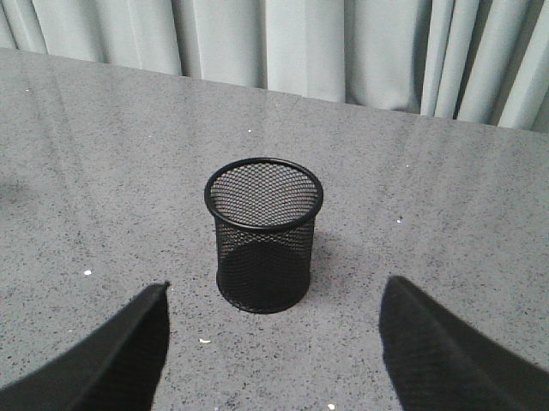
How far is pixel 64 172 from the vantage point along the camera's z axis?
48.9cm

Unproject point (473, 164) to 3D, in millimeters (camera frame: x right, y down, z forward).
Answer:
(243, -39, 524)

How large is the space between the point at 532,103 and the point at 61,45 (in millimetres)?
777

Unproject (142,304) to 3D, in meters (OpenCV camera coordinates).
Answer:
(-0.031, 0.025, 0.097)

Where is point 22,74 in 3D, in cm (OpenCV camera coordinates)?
(-42.4, -20.4, 70.4)

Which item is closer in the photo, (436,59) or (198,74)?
(436,59)

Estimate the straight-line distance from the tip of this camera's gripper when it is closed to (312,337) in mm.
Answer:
223

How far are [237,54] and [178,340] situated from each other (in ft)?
1.587

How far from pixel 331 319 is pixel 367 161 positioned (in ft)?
0.804

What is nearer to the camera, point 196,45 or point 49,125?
point 49,125

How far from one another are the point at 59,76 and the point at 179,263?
1.617 feet

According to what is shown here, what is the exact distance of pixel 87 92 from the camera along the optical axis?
654 mm

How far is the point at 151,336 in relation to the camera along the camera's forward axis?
0.311 ft

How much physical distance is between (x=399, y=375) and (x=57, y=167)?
0.494 meters

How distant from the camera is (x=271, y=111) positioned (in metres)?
0.623

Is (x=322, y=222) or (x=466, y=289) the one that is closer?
(x=466, y=289)

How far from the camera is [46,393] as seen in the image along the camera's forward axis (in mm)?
65

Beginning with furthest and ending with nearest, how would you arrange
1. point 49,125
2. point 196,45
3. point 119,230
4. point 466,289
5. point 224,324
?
point 196,45
point 49,125
point 119,230
point 466,289
point 224,324

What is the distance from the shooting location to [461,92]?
0.626 meters

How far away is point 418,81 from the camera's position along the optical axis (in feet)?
2.089

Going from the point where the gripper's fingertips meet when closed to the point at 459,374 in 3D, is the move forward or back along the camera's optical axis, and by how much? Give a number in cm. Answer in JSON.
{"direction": "back", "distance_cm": 4.6}

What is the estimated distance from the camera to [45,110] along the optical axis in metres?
0.606

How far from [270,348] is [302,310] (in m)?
0.043

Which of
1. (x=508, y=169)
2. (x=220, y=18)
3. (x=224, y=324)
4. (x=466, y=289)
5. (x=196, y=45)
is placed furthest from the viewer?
(x=196, y=45)

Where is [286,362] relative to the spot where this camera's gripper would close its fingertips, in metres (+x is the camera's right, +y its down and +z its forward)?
(0.006, 0.090, 0.191)

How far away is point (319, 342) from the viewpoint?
0.322 metres

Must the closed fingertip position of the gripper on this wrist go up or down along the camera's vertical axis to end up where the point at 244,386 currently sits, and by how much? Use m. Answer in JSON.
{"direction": "down", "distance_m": 0.100}
